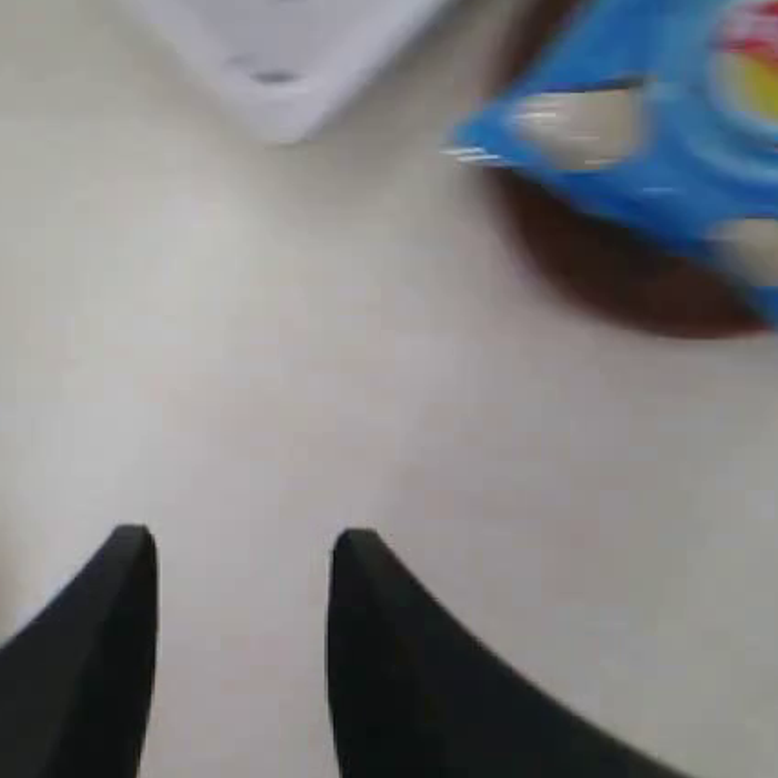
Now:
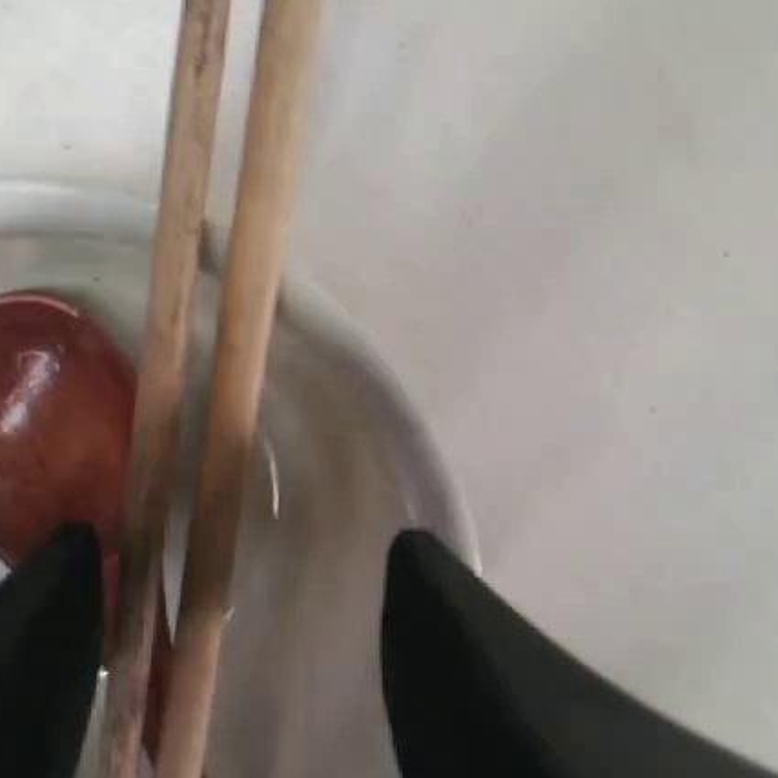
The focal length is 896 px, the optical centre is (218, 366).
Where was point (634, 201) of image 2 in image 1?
[29, 390]
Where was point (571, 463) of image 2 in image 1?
[48, 535]
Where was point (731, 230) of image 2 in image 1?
[81, 391]
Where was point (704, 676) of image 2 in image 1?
[166, 642]
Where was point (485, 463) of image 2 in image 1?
[4, 547]
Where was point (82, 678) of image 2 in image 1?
on the gripper
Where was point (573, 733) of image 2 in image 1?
on the gripper
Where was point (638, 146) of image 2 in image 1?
[20, 363]
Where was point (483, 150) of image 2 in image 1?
out of view
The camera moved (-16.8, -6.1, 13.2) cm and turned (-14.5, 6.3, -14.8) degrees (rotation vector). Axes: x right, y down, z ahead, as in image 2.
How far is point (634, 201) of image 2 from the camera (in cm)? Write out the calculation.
Same point in image 1: (29, 390)
Lens distortion: small
With the camera's turn undone = (29, 390) rotated by (14.5, -6.3, 14.8) degrees = (-54, 93)
Parallax in x = -54 - 634 = -688 px
Pixels from centre = -54 - 218 = -272 px
Depth = (focal length × move right - pixels from centre × move ahead) / parallax = (896 × (-16.8) - (-272) × 13.2) / (-688) = (-15052.8 - (-3590.4)) / (-688) = -11462.4 / (-688) = 16.7 cm
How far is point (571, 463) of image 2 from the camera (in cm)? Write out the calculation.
Same point in image 1: (48, 535)
Lens distortion: small
With the camera's turn undone = (48, 535) rotated by (14.5, -6.3, 14.8) degrees = (-63, 247)
Parallax in x = -63 - 571 = -634 px
Pixels from centre = -63 - 218 = -281 px
Depth = (focal length × move right - pixels from centre × move ahead) / parallax = (896 × (-16.8) - (-281) × 13.2) / (-634) = (-15052.8 - (-3709.2)) / (-634) = -11343.6 / (-634) = 17.9 cm
